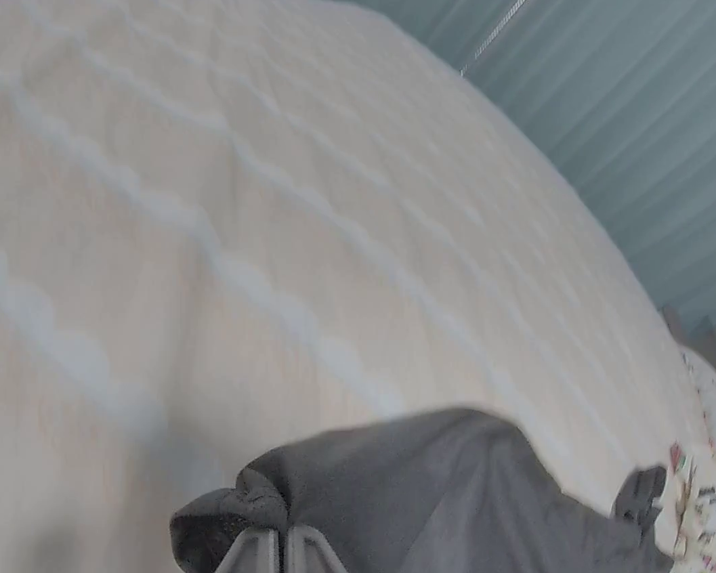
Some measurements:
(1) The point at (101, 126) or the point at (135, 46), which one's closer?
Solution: point at (101, 126)
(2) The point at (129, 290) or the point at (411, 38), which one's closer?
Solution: point at (129, 290)
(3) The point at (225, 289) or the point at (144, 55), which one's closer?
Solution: point at (225, 289)
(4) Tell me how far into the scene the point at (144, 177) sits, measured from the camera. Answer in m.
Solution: 0.149
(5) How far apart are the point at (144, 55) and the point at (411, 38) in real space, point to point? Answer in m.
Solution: 0.963
